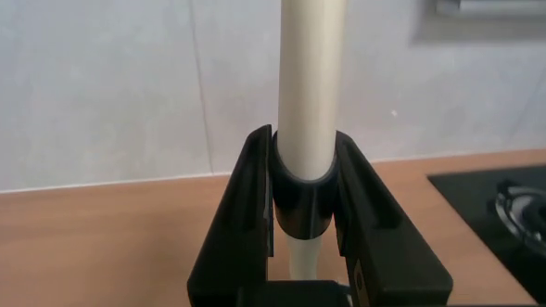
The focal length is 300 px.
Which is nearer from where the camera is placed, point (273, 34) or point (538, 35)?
point (273, 34)

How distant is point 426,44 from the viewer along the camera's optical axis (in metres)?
0.64

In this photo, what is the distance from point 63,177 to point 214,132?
35.9 centimetres

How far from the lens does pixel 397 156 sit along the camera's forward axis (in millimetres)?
820

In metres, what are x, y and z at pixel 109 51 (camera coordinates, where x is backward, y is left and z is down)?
(-0.545, 0.297, -0.186)

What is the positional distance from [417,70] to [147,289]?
0.69 metres

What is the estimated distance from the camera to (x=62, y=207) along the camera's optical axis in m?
0.60

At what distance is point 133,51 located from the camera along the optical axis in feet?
1.81

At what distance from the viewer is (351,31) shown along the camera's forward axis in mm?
592

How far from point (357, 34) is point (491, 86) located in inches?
16.29

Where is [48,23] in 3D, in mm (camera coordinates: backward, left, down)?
(-503, 379, -219)

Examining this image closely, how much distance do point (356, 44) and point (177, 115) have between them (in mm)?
403

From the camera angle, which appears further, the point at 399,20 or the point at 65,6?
the point at 399,20

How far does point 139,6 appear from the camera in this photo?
1.675 feet

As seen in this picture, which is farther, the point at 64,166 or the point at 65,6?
the point at 64,166

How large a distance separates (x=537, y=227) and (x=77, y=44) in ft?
3.13

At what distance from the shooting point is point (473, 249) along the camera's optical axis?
1.868 ft

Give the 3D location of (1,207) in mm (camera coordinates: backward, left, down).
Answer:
(-591, 537, 106)

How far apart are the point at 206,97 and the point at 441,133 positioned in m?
0.63

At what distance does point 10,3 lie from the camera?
479 millimetres

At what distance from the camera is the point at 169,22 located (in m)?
0.53
